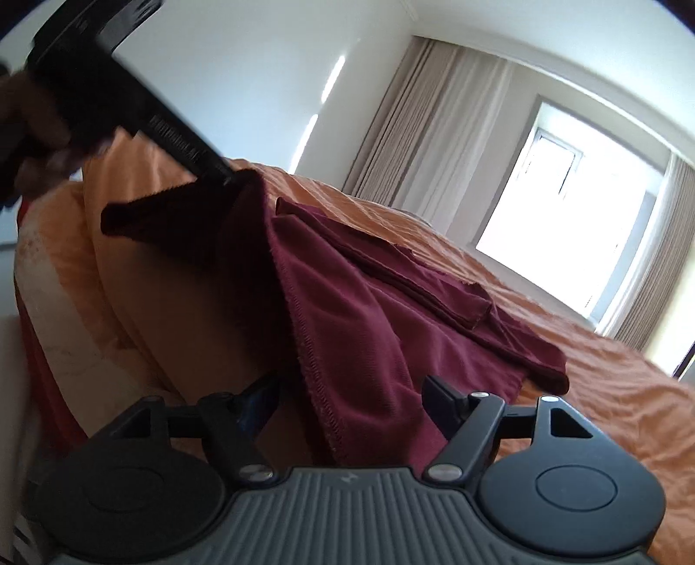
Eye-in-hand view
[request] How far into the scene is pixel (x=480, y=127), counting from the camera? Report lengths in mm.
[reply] 2426
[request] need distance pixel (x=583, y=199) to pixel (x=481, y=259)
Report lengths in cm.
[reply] 150.8
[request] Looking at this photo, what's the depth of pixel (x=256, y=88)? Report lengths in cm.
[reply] 167.1
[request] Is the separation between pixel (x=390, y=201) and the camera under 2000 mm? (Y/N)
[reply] N
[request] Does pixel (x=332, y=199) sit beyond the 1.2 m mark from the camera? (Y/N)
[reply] N
